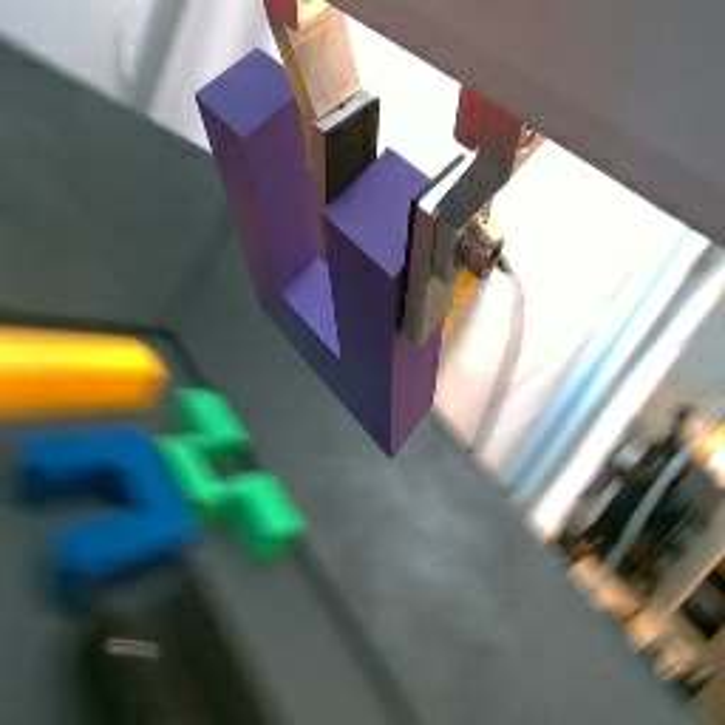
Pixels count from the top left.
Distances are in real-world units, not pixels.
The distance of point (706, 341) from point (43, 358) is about 214.7 centimetres.
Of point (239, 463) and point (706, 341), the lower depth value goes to point (239, 463).
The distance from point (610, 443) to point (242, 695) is 43.8 centimetres.
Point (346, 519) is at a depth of 48.8 centimetres.
